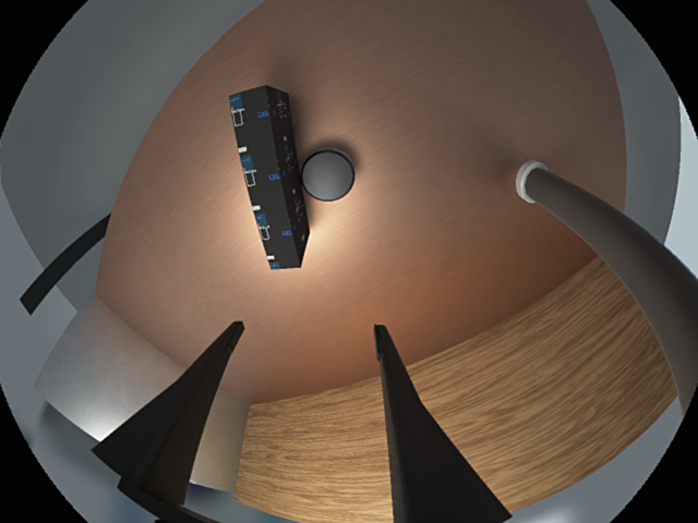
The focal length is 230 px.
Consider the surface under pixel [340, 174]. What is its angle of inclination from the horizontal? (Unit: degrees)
0
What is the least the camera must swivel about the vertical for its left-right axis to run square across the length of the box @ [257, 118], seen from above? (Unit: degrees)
3
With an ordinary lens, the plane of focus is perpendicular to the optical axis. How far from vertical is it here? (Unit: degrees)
55
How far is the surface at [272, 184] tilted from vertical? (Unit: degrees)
90
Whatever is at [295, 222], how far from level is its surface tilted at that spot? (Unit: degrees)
89
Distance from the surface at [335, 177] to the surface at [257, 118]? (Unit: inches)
6
